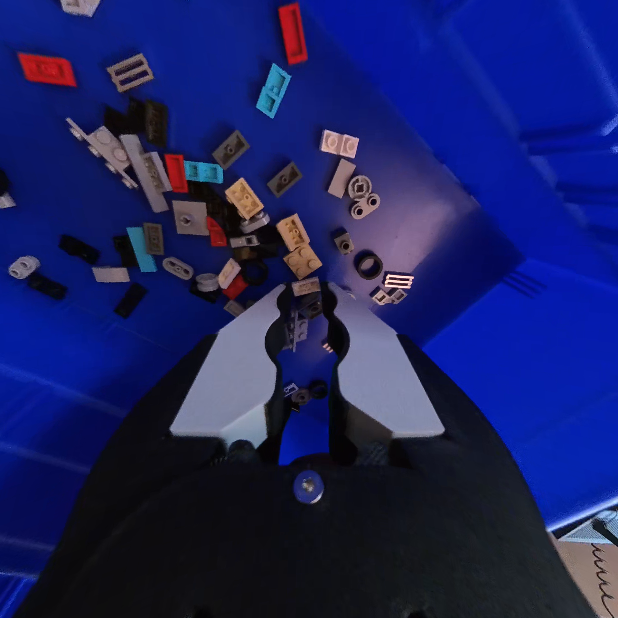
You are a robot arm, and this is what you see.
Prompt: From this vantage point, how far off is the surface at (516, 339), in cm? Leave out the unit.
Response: 13.7

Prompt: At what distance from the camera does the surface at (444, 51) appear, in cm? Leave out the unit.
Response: 7.4

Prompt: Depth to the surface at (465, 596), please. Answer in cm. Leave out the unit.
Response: 3.9

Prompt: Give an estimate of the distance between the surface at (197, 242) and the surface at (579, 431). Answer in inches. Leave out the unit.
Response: 7.5

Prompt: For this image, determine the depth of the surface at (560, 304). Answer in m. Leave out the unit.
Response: 0.127

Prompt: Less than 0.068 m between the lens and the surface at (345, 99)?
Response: no

